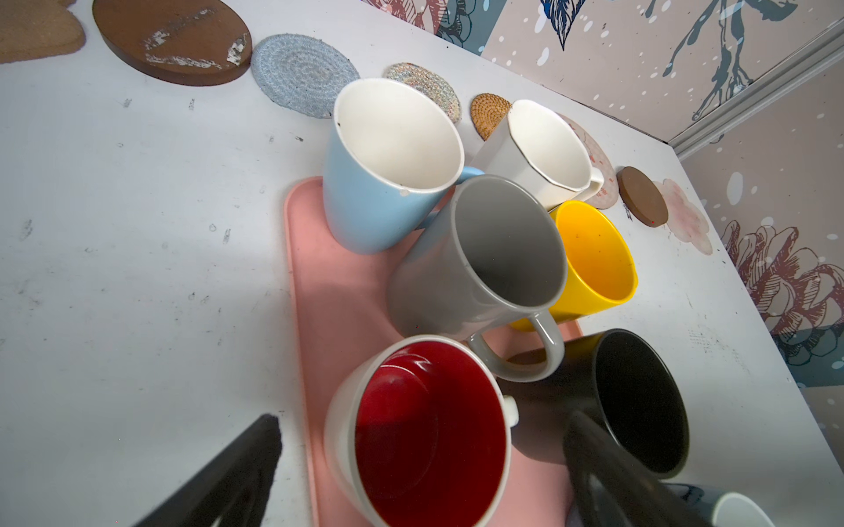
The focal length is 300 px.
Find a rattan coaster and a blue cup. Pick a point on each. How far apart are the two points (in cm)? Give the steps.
Rattan coaster: pixel (443, 90), depth: about 39.3 cm
Blue cup: pixel (394, 161), depth: about 24.0 cm
Difference in the image plane: about 14.4 cm
Depth difference = 39.3 - 24.0 = 15.3 cm
Straight-line distance = sqrt(difference in the image plane^2 + depth difference^2) = sqrt(14.4^2 + 15.3^2) = 21.0 cm
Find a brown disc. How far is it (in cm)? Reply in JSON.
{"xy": [186, 41], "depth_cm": 25.4}
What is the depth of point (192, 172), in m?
0.223
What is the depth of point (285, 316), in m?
0.210
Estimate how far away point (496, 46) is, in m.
0.513
